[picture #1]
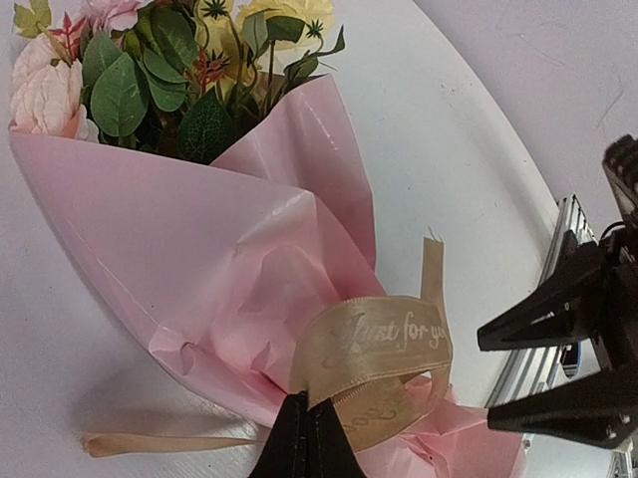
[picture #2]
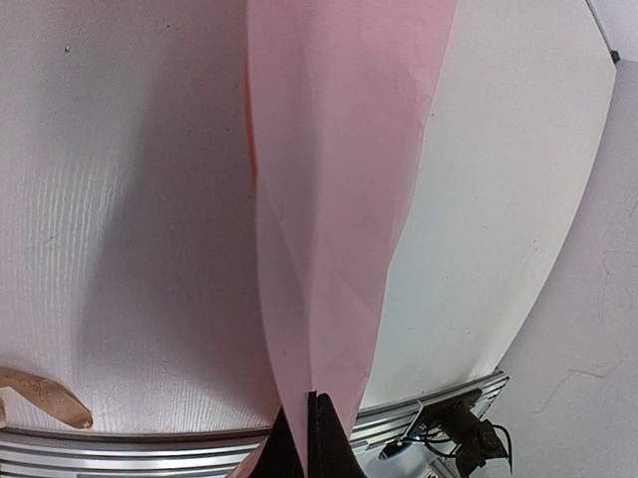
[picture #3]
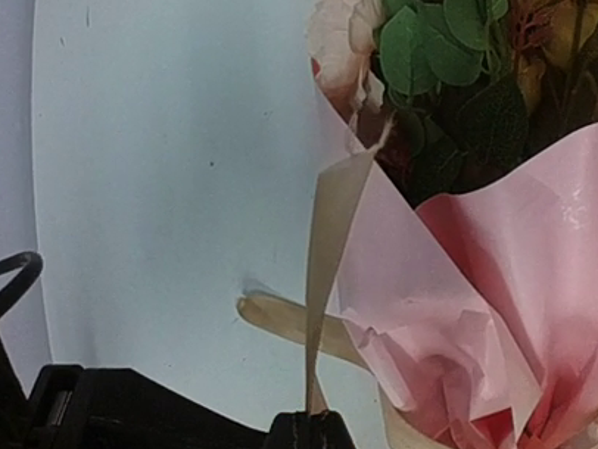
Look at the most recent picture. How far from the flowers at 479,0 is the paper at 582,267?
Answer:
Looks like 11.6 cm.
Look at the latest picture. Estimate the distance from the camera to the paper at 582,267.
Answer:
I'd say 17.1 cm.
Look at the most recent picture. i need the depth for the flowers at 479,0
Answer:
The depth is 18.8 cm.
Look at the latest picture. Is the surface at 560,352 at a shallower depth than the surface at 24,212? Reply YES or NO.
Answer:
YES.
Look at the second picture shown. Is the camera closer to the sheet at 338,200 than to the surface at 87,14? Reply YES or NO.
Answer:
NO.
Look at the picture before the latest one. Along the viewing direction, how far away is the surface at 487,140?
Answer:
Its depth is about 31.8 cm.
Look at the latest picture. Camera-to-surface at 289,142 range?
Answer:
Roughly 33.0 cm from the viewpoint.
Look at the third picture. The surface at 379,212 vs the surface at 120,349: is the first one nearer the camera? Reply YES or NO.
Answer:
YES.
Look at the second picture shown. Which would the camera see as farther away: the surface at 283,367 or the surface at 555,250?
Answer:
Farther: the surface at 555,250
